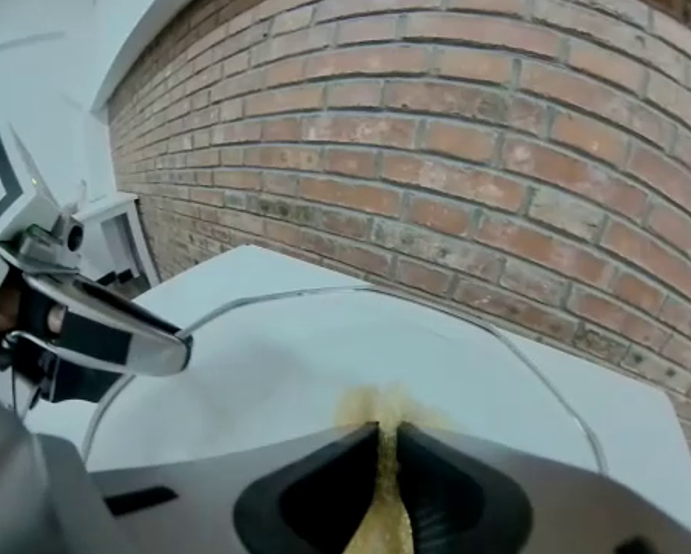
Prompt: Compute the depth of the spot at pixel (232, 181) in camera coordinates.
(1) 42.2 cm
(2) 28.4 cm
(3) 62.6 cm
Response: 3

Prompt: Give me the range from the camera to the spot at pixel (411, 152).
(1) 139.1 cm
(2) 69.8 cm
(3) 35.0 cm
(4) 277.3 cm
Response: 3

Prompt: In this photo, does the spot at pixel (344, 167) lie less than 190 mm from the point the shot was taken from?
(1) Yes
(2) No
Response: 2

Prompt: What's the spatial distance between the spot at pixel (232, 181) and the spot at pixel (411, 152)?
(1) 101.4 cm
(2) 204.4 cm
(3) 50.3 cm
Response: 3

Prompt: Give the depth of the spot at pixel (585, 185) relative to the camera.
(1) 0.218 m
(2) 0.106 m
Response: 1

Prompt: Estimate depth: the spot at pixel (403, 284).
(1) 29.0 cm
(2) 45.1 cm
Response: 2

